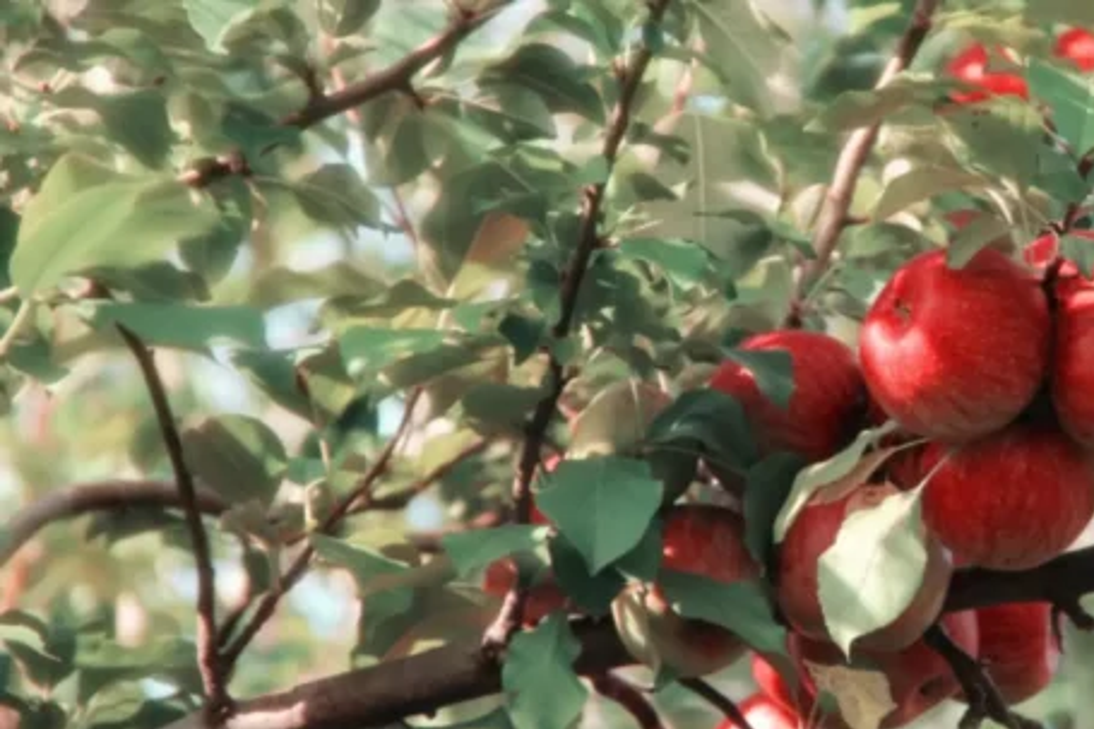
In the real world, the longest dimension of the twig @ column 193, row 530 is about 0.16 m.
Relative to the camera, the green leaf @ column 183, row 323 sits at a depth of 1.21 m.
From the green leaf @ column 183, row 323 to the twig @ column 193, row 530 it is 0.21 m.
